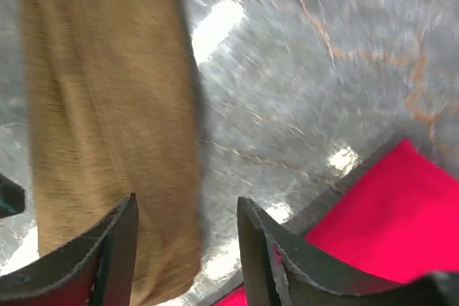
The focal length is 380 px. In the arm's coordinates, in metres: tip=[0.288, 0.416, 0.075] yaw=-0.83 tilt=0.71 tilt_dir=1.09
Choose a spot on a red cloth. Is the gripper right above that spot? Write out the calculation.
Red cloth: pixel (408, 223)
Going straight down, the gripper lands at: (219, 169)
Offset right in the image ≈ 0.087 m
Offset up in the image ≈ -0.010 m
Image right, in the arm's axes = (cos(yaw), sin(yaw)) = (cos(-0.83), sin(-0.83)) = (0.675, -0.738)
Image up, in the arm's axes = (-sin(yaw), cos(yaw)) = (0.738, 0.675)
Move = offset right × image right + offset up × image up = 0.087 × (0.675, -0.738) + (-0.010) × (0.738, 0.675) = (0.051, -0.071) m
Goal = tip + move = (0.288, 0.416) + (0.051, -0.071) = (0.339, 0.345) m
Length of the move = √(0.051² + (-0.071)²) = 0.087 m
Lined up (within 0.02 m)? 0.087 ≥ 0.02, so no
